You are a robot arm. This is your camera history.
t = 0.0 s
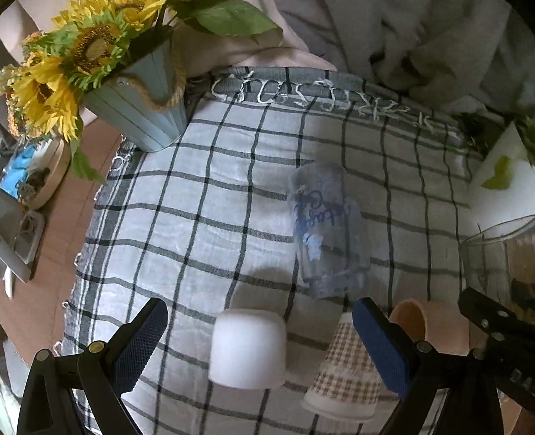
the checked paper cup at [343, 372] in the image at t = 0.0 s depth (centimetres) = 14.2
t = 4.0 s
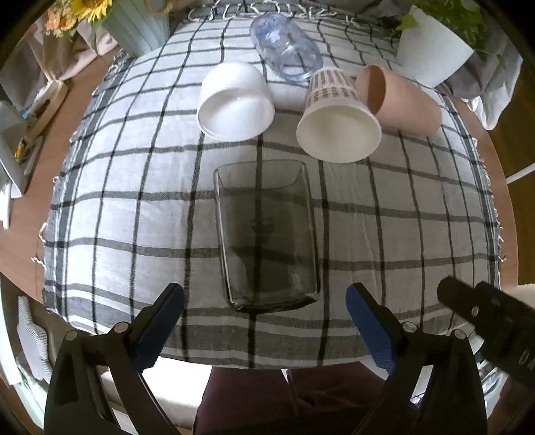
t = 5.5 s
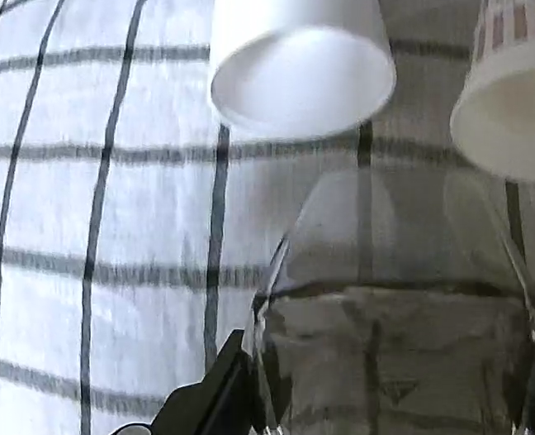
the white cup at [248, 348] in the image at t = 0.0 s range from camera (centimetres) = 15.1
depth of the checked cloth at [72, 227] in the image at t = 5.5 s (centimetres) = 22.5
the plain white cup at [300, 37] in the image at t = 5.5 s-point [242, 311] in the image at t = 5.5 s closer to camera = plain white cup at [300, 37] in the image at t = 5.5 s
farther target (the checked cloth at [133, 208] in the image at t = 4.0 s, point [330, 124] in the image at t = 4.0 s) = checked cloth at [133, 208] in the image at t = 4.0 s
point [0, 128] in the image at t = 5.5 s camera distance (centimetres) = 25.5
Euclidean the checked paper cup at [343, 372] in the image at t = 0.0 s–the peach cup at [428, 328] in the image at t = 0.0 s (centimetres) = 8.1
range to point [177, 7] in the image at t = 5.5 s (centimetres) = 24.8
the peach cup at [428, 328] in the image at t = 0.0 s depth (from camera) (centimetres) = 13.6
